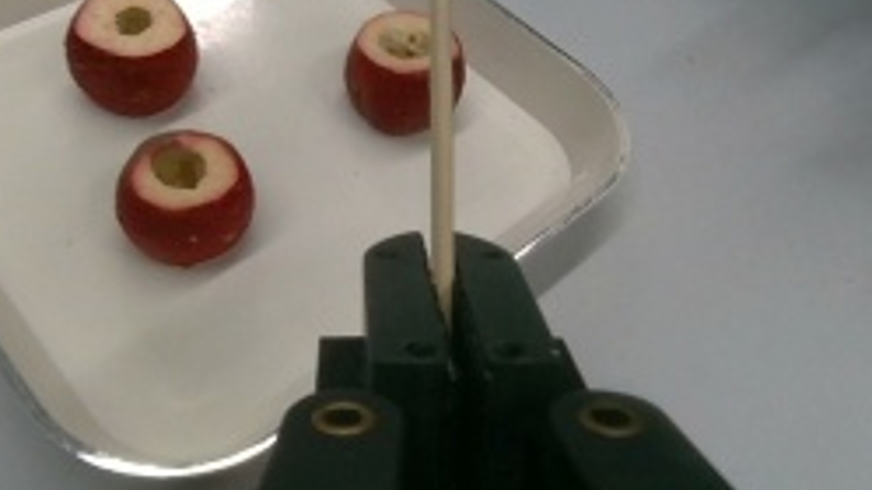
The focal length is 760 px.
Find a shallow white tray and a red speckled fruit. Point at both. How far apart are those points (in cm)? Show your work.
Shallow white tray: at (159, 355), depth ≈ 15.5 cm
Red speckled fruit: at (127, 36), depth ≈ 17.9 cm
Gap across the image ≈ 7.3 cm
Depth gap = 17.9 − 15.5 = 2.4 cm
Straight-line distance = √(gap across the image² + depth gap²) = √(7.3² + 2.4²) = 7.7 cm
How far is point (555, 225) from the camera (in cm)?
16.5
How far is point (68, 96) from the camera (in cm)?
19.3
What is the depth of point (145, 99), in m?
0.18
